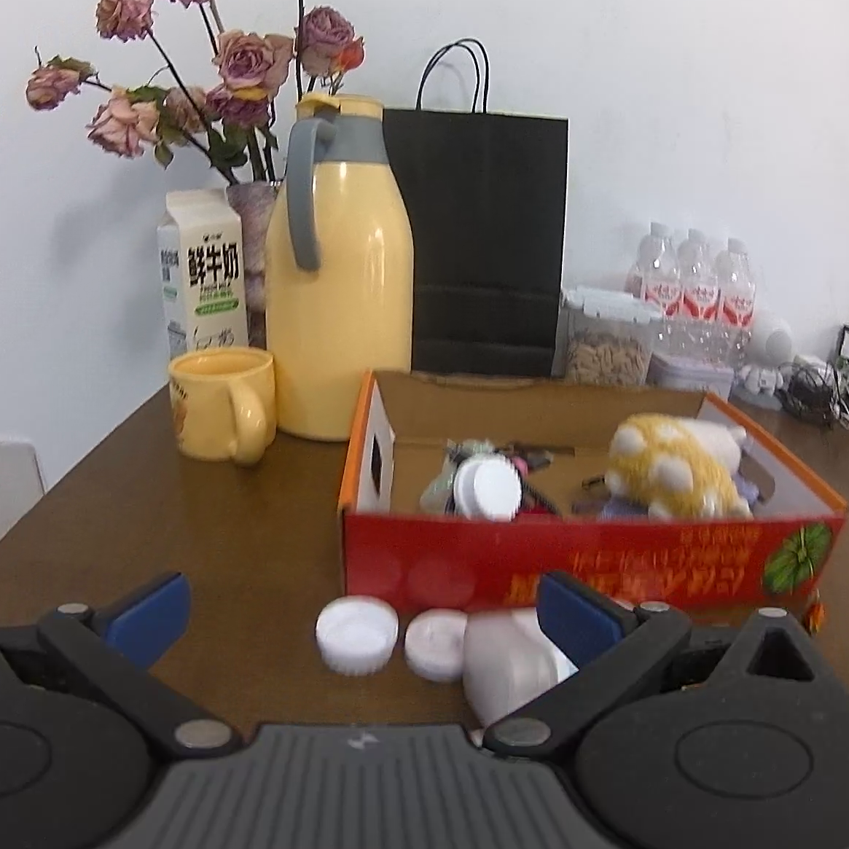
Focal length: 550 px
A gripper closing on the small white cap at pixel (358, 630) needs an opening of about 40 millimeters.
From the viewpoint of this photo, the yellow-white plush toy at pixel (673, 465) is 280 millimeters away.
